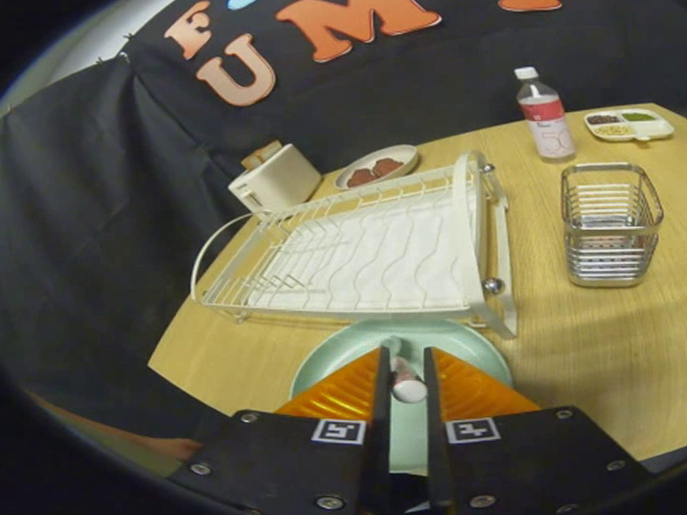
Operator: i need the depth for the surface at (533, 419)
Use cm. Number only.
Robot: 6.5
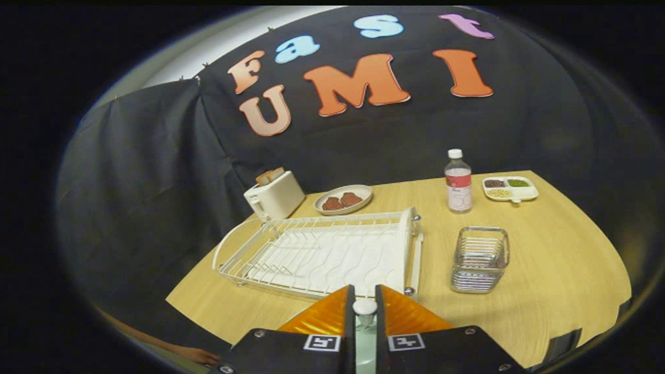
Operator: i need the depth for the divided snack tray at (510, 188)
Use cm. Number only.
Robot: 43.4
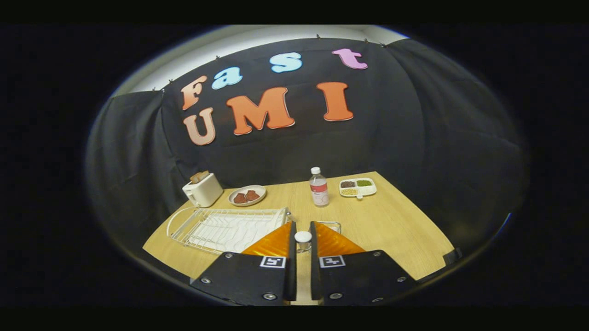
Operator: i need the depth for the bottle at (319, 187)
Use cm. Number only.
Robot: 50.8
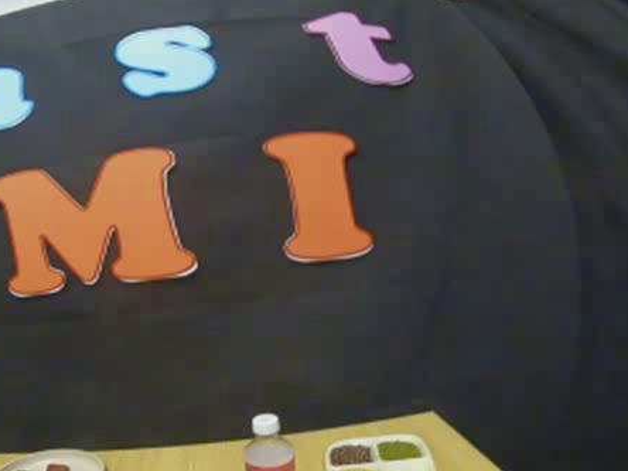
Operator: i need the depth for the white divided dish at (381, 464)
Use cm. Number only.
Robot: 58.1
